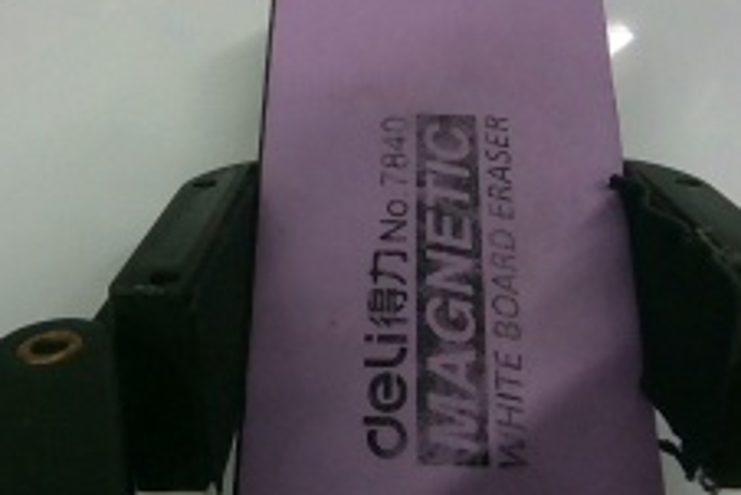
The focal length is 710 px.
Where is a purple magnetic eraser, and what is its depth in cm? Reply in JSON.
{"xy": [450, 460], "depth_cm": 7.6}
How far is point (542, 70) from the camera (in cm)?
9.5
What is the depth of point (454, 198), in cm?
8.7
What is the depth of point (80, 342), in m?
0.07
